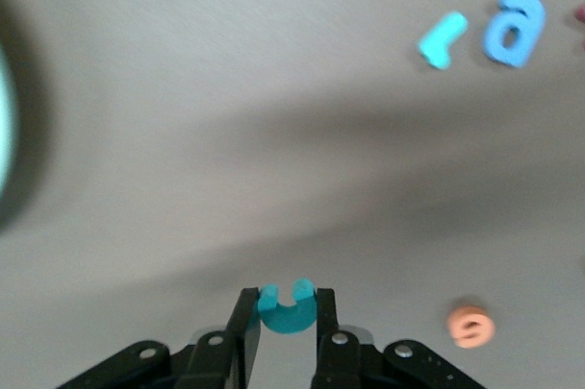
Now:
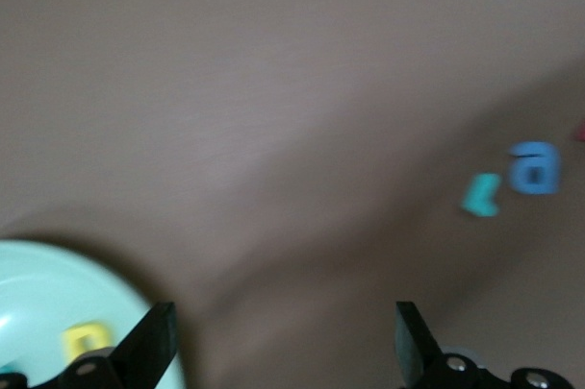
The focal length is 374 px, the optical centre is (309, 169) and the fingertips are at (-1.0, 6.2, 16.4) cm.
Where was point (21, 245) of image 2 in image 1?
out of view
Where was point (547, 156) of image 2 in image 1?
[534, 18]
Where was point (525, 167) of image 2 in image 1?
[505, 24]
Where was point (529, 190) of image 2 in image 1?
[494, 54]
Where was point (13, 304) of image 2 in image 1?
out of view
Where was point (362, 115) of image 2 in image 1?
out of view
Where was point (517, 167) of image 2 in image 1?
[497, 21]
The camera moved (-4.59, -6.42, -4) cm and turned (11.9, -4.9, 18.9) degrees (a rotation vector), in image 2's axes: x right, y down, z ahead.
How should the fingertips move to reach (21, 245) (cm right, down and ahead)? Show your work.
Same point in image 1: out of view, so can't triangulate
Depth ≈ 21.1 cm
Right of the camera ≈ -16.5 cm
Down from the camera ≈ 4.3 cm
Offset = (right, down, depth) - fingertips = (-16.5, 4.3, 21.1) - (-1.0, 6.2, 16.4) = (-15.5, -1.9, 4.7) cm
Between the fingers? no
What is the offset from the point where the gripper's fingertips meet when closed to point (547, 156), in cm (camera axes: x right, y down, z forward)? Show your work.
Same point in image 1: (534, 18)
Lens distortion: small
With the camera's turn undone = (534, 18) rotated by (-11.9, 4.9, -18.9) degrees = (511, 30)
Disparity in y = 30 - 156 = -126 px
Pixels from centre = 30 - 169 = -139 px
Depth = (focal length × move down - pixels from centre × move ahead) / disparity = (374 × (-6.42) - (-139) × (-4)) / (-126) = (-2401.08 - 556) / (-126) = -2957.08 / (-126) = 23.5 cm
Right of the camera ≈ 15.1 cm
Down from the camera ≈ -0.9 cm
Offset = (right, down, depth) - fingertips = (15.1, -0.9, 23.5) - (-1.0, 6.2, 16.4) = (16.1, -7.1, 7.1) cm
Between the fingers? no
